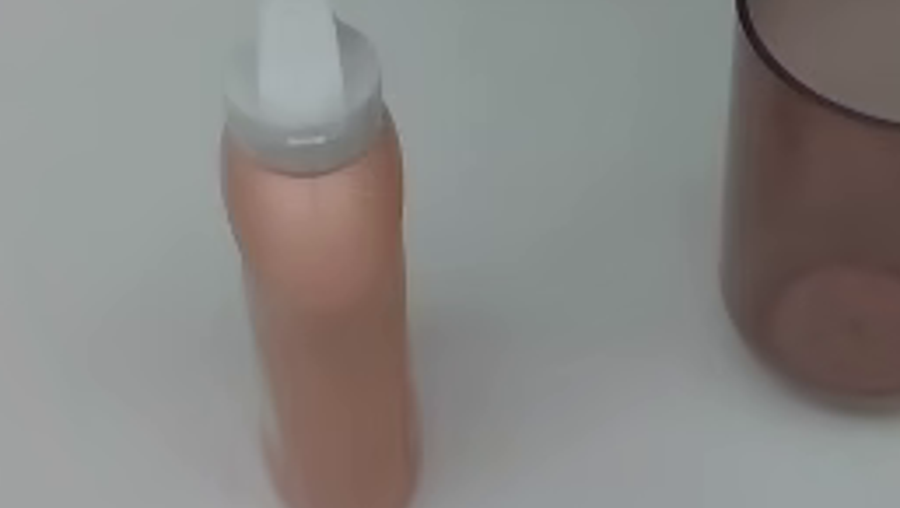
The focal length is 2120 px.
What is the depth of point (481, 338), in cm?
47.4
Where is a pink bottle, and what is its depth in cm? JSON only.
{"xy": [313, 162], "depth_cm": 37.2}
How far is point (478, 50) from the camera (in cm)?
53.2
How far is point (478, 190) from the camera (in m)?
0.50
